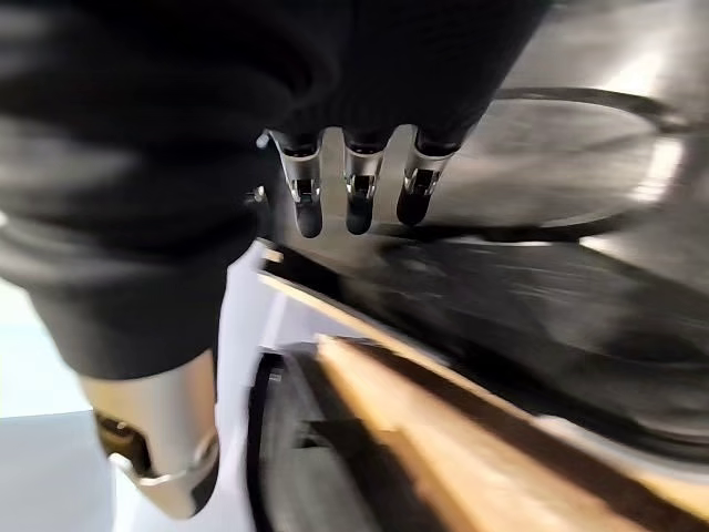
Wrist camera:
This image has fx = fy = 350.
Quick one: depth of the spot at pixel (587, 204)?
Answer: 18 cm
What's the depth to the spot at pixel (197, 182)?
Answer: 6 cm
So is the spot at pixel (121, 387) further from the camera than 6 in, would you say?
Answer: No
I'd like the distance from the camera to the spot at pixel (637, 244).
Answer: 16 cm
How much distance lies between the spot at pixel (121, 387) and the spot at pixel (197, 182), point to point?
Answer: 5 cm
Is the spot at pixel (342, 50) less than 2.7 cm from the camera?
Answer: No
